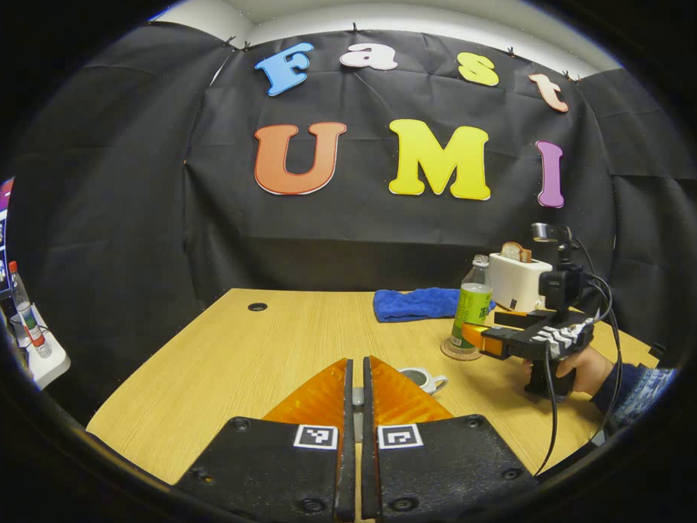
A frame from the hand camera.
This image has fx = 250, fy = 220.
Prompt: Compare the depth of the spot at pixel (387,151) and the spot at pixel (518,294); which is closer to the camera?
Response: the spot at pixel (518,294)

Prompt: Tell me: the spot at pixel (238,371) or the spot at pixel (279,175), which is nearer the camera?
Response: the spot at pixel (238,371)

Prompt: The spot at pixel (425,275) or the spot at pixel (521,396): which one is farther away from the camera?
Response: the spot at pixel (425,275)

Prompt: Tell me the distance between the spot at pixel (390,227) and the spot at pixel (387,151).
Response: 11.0 in

Prompt: I want to know how far the spot at pixel (390,227) is from the camera.
Response: 28.2 in

Prompt: Tell me how far it is between the spot at pixel (521,396) and the spot at pixel (518,294).
Response: 14.8 in

